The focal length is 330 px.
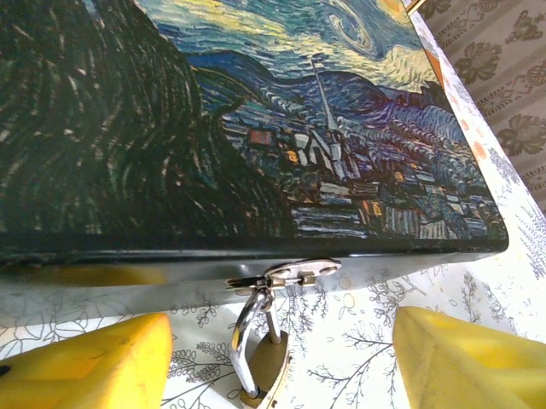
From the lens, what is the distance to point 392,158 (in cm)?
11.8

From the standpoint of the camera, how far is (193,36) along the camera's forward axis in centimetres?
8.6

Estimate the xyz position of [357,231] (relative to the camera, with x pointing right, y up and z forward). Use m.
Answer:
(0.023, -0.007, 0.091)

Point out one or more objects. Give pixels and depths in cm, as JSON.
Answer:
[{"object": "brass padlock", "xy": [263, 369], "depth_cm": 12.5}, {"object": "hasp", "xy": [286, 274], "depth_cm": 8.4}]

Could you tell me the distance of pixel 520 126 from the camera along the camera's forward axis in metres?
0.520

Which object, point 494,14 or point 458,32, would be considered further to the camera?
point 458,32

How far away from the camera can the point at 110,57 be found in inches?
2.72

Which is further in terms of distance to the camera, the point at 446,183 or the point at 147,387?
the point at 446,183

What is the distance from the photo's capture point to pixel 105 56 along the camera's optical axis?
0.068 m

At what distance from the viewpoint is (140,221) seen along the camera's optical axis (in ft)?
0.193

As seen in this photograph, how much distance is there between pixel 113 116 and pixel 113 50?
0.056 feet

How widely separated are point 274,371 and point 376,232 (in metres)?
0.069

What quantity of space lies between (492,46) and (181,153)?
63.4 cm

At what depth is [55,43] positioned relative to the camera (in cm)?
6.3

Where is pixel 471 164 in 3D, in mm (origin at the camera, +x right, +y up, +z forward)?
(94, 19, 159)

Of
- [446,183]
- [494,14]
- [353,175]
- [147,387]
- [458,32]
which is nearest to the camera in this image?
[147,387]

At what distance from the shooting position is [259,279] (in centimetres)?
8.7

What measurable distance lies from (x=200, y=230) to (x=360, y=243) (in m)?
0.045
